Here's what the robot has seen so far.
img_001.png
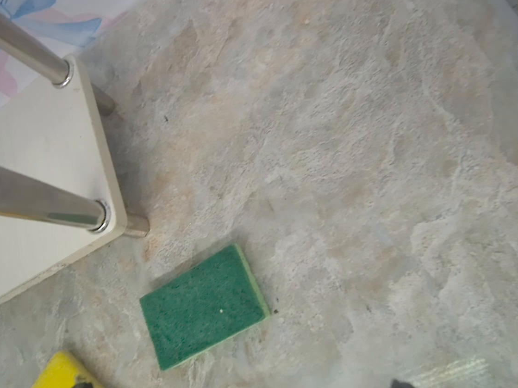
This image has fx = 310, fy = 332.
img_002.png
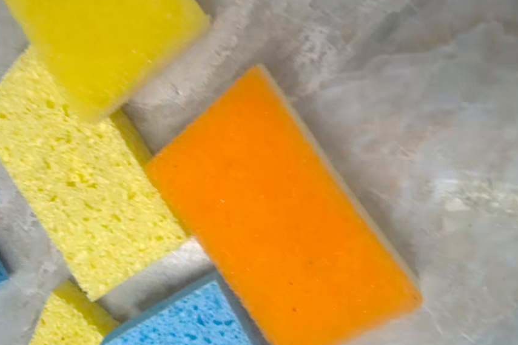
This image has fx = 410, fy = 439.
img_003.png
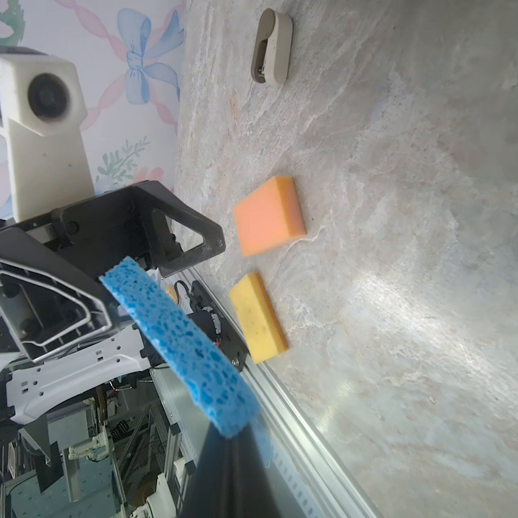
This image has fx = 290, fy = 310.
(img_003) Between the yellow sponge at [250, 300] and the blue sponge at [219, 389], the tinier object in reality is the blue sponge.
